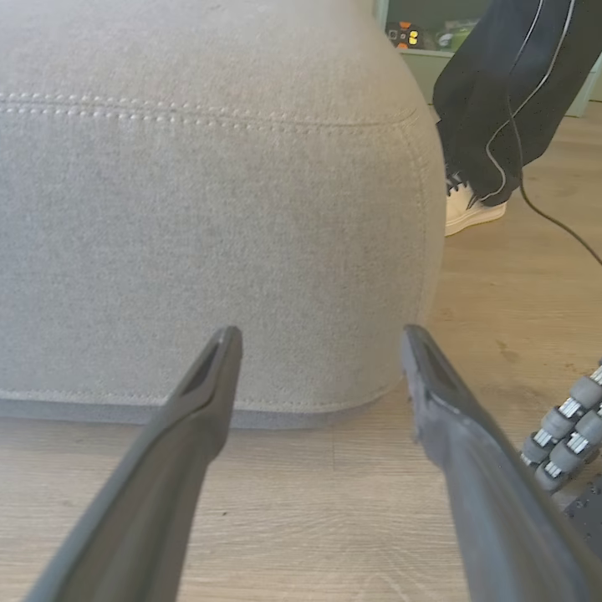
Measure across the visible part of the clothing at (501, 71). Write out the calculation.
True size ≈ 22.2 cm
Opposite edges: (459, 47), (567, 109)
Size in the image = √((567 − 459)² + (109 − 47)²) = 125 px
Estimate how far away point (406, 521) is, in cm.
39.2
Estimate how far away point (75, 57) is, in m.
0.227
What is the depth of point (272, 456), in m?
0.430
